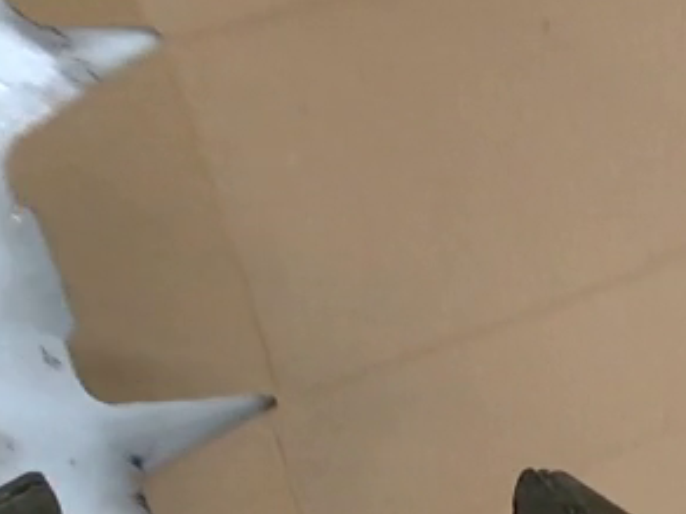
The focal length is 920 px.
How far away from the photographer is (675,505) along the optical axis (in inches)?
10.75

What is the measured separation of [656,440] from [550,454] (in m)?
0.036

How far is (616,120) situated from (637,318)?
0.183 feet

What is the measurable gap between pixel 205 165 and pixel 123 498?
8.5cm

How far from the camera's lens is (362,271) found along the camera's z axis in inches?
9.43

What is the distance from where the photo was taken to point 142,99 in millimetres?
221

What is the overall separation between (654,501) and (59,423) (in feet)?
0.569

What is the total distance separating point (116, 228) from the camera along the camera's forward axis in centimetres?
22.0

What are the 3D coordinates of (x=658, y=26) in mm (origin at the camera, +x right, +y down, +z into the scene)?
(86, -62, 262)

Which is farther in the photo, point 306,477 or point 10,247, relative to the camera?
point 306,477

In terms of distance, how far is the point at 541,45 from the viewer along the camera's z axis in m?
0.252

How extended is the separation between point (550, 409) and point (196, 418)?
10.0 centimetres

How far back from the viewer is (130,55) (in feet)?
0.723

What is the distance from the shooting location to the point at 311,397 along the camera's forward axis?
0.778ft

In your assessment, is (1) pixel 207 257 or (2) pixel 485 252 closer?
(1) pixel 207 257

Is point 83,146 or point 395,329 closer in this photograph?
point 83,146

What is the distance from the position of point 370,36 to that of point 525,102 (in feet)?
0.150

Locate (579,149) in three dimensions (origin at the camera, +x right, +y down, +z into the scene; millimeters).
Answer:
(64, -29, 257)

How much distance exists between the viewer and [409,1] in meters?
0.240

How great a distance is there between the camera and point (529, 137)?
0.252 m

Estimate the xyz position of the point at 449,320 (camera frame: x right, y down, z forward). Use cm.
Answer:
(2.9, 1.7, 24.8)

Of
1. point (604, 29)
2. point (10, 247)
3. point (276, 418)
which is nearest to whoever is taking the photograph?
point (10, 247)

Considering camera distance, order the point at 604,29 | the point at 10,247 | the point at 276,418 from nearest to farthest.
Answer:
the point at 10,247, the point at 276,418, the point at 604,29
